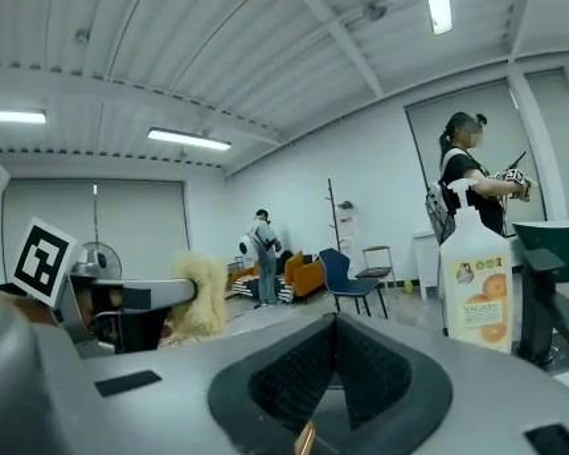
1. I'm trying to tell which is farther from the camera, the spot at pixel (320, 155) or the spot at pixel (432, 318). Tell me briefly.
That's the spot at pixel (320, 155).
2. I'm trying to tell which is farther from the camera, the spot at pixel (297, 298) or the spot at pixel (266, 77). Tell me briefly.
That's the spot at pixel (297, 298).
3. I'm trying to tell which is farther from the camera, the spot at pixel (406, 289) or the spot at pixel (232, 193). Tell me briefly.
That's the spot at pixel (232, 193).
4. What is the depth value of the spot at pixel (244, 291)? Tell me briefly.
It's roughly 378 cm from the lens.
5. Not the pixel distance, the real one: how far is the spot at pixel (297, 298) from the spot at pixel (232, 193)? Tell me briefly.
~303 cm
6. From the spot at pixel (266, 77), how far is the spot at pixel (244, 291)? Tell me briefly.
347 cm or so.
